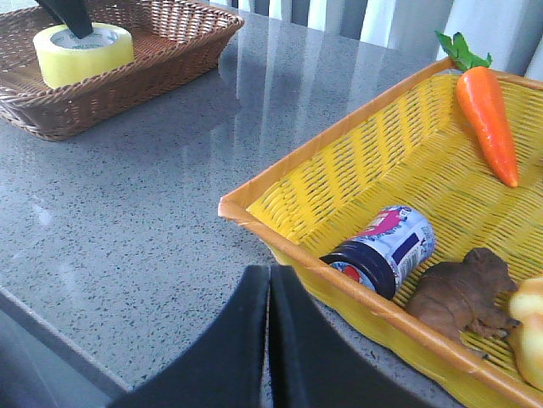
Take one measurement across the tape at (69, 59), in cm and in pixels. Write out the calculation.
True size ≈ 11.1 cm
Edge pixels: (38, 61), (131, 37)
Size in the image = √((131 − 38)² + (61 − 37)²) = 96 px
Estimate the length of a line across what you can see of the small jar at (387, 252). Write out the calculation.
True size ≈ 4.0 cm
Edge pixels: (364, 230), (409, 272)
Size in the image = √((409 − 364)² + (272 − 230)²) = 62 px
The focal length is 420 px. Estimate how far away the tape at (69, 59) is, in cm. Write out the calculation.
Depth = focal length × true size / size in the image = 420 × 11.1 / 96 = 48.6 cm
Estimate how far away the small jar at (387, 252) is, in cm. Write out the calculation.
Depth = focal length × true size / size in the image = 420 × 4.0 / 62 = 27.1 cm
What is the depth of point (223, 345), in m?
0.073
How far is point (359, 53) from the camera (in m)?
0.701
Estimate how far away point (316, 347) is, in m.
0.074
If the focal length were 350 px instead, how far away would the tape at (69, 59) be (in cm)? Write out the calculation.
Depth = focal length × true size / size in the image = 350 × 11.1 / 96 = 40.5 cm
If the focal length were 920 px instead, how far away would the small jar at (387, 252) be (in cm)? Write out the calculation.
Depth = focal length × true size / size in the image = 920 × 4.0 / 62 = 59.4 cm
